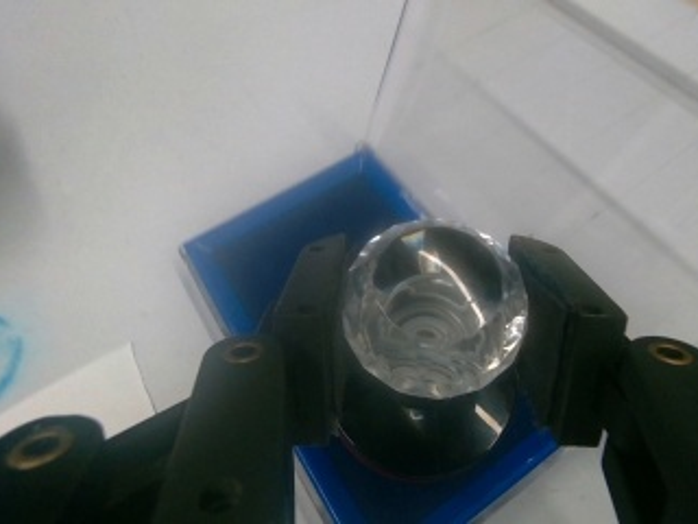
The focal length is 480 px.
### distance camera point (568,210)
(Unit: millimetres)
Around 192mm.

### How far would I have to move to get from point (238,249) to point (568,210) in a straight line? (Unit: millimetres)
Around 135mm, point to point.

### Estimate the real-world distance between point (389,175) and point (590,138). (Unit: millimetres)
approx 100mm

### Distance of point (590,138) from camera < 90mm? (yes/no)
No

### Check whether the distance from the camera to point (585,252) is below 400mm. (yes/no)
Yes

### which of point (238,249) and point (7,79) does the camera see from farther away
Point (7,79) is the farther one.

